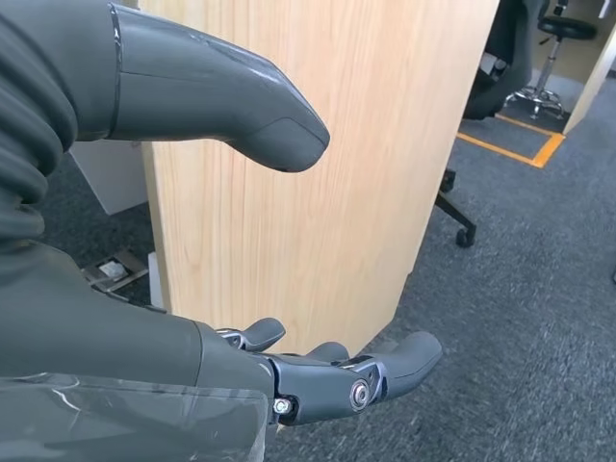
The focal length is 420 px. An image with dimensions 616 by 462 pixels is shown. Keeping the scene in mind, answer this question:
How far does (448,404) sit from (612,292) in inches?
30.80

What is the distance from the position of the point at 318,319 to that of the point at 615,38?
111.02 inches

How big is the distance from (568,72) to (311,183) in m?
3.019

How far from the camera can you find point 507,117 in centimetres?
249.2

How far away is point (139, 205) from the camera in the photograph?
1240 mm

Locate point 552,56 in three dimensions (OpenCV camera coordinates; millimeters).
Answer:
(1607, -1147, 2637)

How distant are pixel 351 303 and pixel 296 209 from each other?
32.7 centimetres

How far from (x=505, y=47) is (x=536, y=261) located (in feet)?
2.235

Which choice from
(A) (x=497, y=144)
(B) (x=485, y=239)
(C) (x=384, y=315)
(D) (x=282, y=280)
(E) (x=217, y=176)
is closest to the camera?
(E) (x=217, y=176)

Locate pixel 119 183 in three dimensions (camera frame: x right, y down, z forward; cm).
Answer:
(-51.6, -13.1, 116.6)

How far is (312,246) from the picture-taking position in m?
0.528

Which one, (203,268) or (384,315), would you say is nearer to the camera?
(203,268)

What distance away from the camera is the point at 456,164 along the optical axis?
1.847 metres

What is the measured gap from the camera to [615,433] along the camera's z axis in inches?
32.79

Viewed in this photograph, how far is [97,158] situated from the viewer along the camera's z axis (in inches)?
42.97

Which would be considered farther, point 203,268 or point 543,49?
point 543,49

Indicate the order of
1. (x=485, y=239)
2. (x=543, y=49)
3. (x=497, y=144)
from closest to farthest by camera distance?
1. (x=485, y=239)
2. (x=497, y=144)
3. (x=543, y=49)

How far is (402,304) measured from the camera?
1073 mm

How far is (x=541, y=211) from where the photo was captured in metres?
1.597

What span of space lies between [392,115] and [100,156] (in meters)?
0.853

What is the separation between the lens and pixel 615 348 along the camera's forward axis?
3.396 ft

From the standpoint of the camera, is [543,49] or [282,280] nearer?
[282,280]

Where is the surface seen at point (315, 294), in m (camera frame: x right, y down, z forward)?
(0.011, 0.091, 0.599)
